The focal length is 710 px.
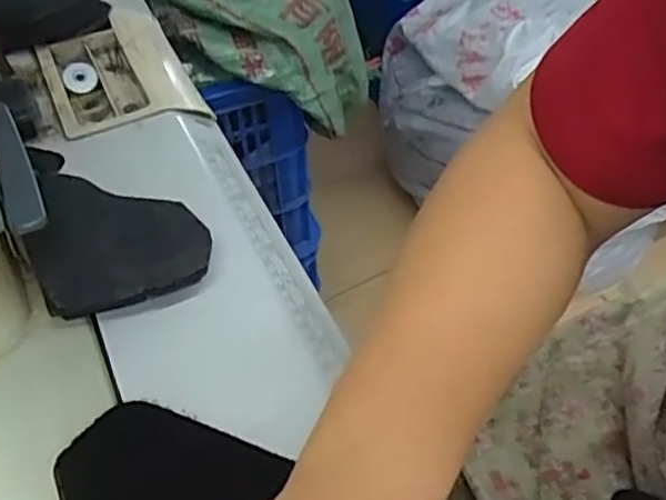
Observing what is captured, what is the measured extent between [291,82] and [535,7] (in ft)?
1.946

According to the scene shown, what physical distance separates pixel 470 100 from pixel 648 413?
68.5 cm

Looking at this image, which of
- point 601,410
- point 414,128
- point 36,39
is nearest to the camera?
point 601,410

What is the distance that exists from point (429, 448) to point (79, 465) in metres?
0.165

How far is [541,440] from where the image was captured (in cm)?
48.4

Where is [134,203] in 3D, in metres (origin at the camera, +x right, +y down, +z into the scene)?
(-0.116, -0.027, 0.419)

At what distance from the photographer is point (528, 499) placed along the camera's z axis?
472 millimetres

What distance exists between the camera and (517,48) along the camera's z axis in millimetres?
1010

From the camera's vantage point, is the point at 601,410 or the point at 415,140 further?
the point at 415,140

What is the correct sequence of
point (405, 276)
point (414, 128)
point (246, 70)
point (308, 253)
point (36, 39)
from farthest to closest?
point (414, 128) > point (308, 253) > point (246, 70) > point (36, 39) > point (405, 276)

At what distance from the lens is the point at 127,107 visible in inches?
20.28

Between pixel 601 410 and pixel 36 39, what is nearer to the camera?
pixel 601 410

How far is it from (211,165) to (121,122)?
73mm

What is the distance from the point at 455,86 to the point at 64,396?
88.2 centimetres

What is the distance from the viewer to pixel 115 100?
1.714 ft

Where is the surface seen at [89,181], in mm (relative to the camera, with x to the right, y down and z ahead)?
(-151, -42, 443)

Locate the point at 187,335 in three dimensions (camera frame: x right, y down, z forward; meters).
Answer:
(-0.080, 0.046, 0.391)

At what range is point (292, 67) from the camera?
706mm

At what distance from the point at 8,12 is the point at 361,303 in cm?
81.7

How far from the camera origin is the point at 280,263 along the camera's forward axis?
1.386 feet

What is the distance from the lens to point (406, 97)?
48.28 inches

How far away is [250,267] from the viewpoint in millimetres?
417
